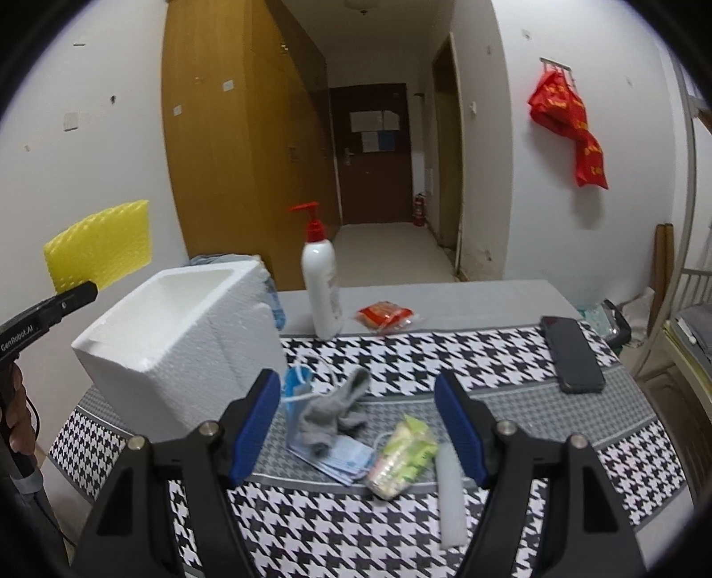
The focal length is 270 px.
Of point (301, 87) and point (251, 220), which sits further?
point (301, 87)

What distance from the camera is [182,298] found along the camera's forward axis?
302 millimetres

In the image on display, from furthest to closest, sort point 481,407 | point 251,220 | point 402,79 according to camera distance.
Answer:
point 402,79
point 251,220
point 481,407

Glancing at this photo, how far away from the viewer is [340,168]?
3.50m

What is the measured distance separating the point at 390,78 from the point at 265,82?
2.51 metres

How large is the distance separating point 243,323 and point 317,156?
275.0 cm

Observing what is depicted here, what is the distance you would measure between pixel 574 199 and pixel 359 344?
1.42 meters

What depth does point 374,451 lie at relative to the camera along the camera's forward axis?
0.24m

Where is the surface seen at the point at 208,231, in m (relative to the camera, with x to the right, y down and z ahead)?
(-0.881, -0.423, 1.414)

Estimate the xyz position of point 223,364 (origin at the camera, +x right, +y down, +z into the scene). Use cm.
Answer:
(-11.5, 5.4, 21.1)

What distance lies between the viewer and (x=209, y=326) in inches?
7.68

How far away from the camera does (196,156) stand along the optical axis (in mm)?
1173

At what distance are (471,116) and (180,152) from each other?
182.0 cm

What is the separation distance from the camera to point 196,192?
1.29m

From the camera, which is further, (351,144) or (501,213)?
(351,144)

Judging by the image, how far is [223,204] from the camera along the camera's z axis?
132.4cm

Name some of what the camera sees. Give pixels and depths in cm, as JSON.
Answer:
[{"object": "foam box", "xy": [187, 343], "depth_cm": 17.0}, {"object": "white foam strip", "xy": [450, 498], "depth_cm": 18.1}, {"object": "red snack packet", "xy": [385, 316], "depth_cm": 41.5}, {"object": "grey sock", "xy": [332, 411], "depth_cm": 22.5}, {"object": "houndstooth tablecloth", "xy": [356, 534], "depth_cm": 17.0}, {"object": "black phone", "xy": [572, 354], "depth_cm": 29.8}]

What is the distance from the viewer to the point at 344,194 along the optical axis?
368.8cm
